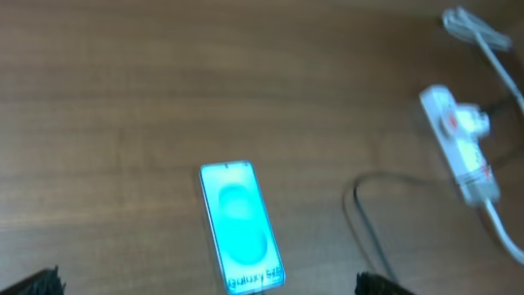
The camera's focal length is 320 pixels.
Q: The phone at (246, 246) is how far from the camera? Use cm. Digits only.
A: 34.8
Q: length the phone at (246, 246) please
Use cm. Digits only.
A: 14.9
